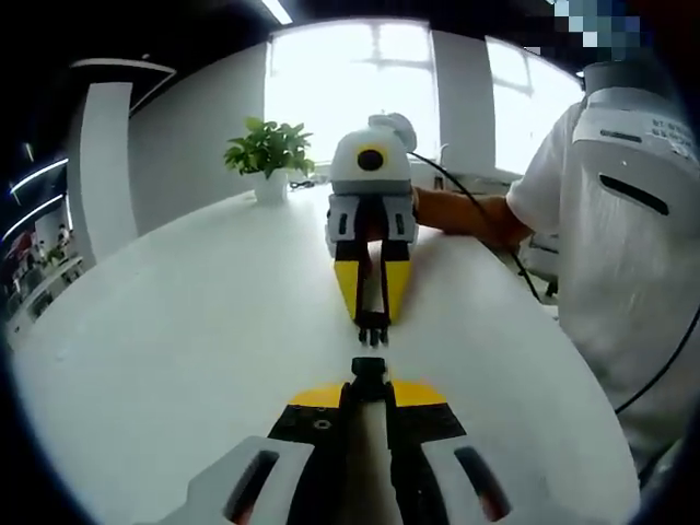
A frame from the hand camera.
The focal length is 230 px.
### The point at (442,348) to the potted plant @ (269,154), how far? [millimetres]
846 mm

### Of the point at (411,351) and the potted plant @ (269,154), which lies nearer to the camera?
the point at (411,351)

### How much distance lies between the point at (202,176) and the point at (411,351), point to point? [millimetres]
2787 mm

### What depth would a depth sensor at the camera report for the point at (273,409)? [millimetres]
113 mm

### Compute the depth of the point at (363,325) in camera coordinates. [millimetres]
177 mm

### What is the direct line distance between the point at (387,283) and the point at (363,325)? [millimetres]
39 mm

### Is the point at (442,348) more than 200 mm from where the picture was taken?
no

